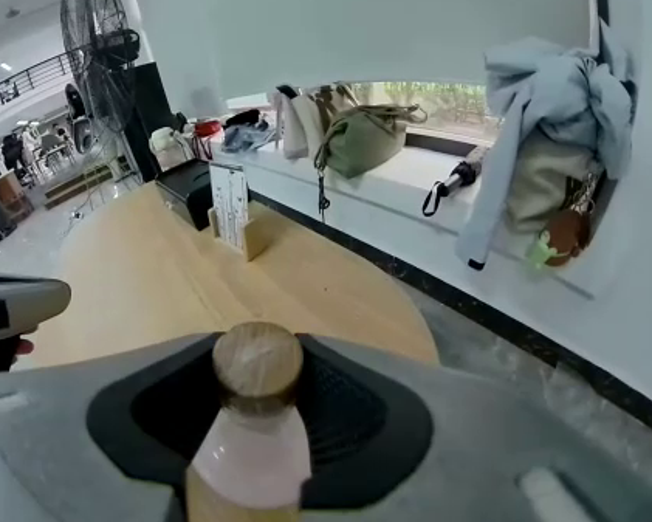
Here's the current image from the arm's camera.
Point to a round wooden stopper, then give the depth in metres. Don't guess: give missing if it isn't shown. (257,363), 0.07 m
